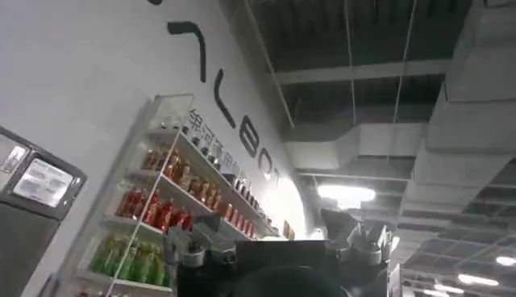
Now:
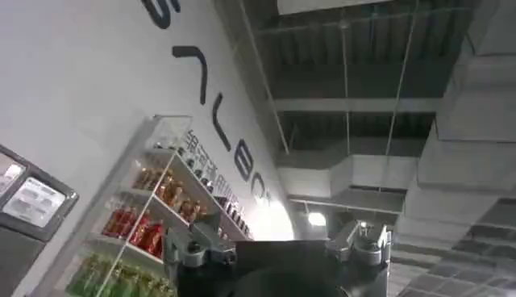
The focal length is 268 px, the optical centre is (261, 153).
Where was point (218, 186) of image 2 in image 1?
[225, 163]
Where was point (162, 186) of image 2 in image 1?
[169, 166]
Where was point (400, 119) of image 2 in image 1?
[407, 84]
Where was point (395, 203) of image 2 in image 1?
[404, 171]
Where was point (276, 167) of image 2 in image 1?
[283, 141]
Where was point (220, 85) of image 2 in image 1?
[220, 60]
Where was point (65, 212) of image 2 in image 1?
[75, 192]
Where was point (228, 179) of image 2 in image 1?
[235, 156]
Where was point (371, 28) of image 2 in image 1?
out of view
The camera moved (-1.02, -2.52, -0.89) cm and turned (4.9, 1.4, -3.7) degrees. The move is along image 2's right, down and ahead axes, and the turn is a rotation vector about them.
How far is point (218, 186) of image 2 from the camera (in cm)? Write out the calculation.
In image 1: (225, 163)
Lens distortion: small
With the camera's turn undone = (225, 163) rotated by (-4.9, -1.4, 3.7) degrees = (217, 184)
Disparity in y = 184 − 186 = -2 px, too small to triangulate
Depth ≈ 321.9 cm
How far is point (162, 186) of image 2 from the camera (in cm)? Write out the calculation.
In image 1: (169, 166)
Lens distortion: small
With the camera's turn undone = (169, 166) rotated by (-4.9, -1.4, 3.7) degrees = (160, 183)
Disparity in y = 183 − 186 = -3 px, too small to triangulate
Depth ≈ 190.8 cm
